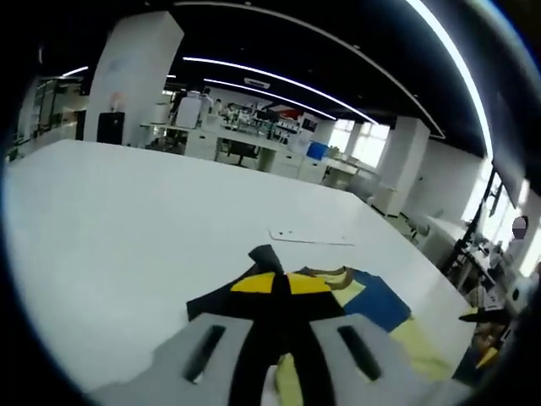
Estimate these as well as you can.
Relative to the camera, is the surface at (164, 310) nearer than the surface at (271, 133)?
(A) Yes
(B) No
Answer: (A)
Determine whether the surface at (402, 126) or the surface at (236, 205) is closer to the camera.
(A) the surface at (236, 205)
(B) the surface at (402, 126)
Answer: (A)
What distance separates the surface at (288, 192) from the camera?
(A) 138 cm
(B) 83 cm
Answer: (B)
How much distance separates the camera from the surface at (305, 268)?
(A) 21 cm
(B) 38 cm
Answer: (B)
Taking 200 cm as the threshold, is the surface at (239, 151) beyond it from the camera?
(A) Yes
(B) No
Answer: (A)
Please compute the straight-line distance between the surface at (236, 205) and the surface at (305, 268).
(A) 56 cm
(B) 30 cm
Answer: (B)
